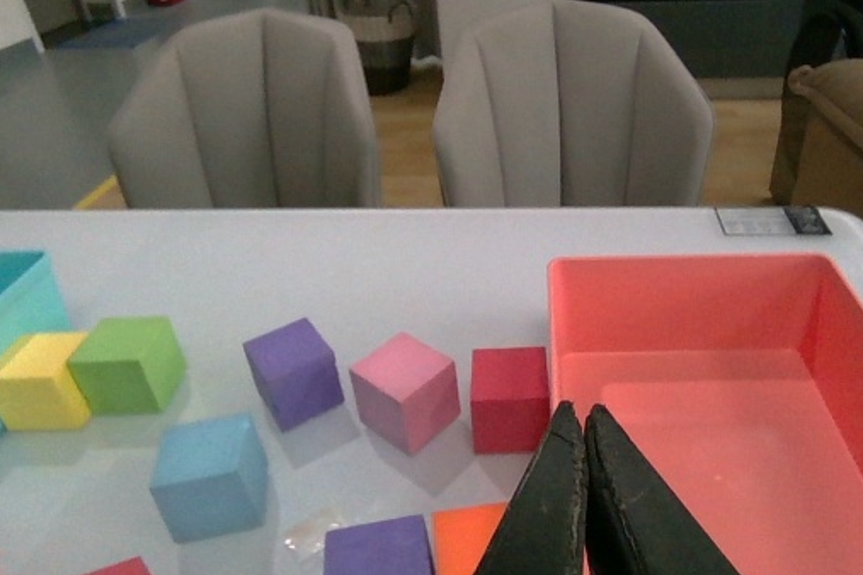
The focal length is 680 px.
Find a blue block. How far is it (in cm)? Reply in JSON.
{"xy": [210, 478], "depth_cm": 45.7}
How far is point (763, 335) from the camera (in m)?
0.64
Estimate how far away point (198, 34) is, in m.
1.12
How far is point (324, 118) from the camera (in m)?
1.13
